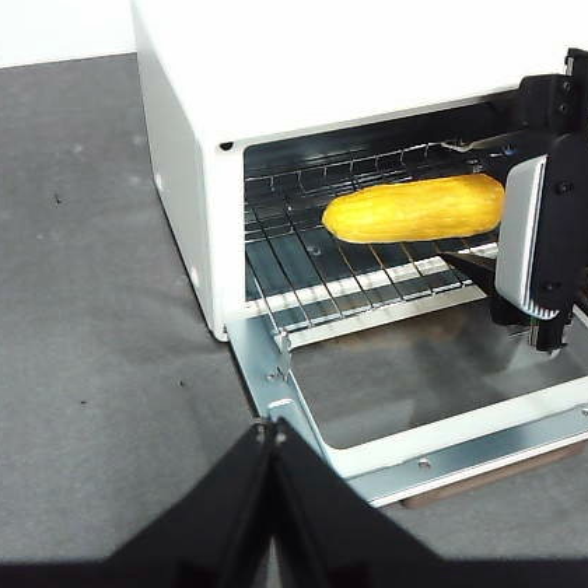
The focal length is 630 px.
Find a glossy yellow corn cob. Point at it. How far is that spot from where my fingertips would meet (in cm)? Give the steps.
Where the fingertips would meet: pixel (276, 462), depth ≈ 12.3 cm
Glossy yellow corn cob: pixel (454, 205), depth ≈ 42.9 cm
Forward = object depth - fingertip depth = 42.9 - 12.3 = 30.6 cm
Right of the fingertips ≈ 12.3 cm
Down from the fingertips ≈ -10.1 cm
Straight-line distance = sqrt(forward^2 + right^2 + down^2) = sqrt(30.6^2 + 12.3^2 + (-10.1)^2) = 34.5 cm
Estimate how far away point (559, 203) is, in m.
0.286
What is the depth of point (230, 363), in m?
0.492
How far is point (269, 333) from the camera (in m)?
0.467
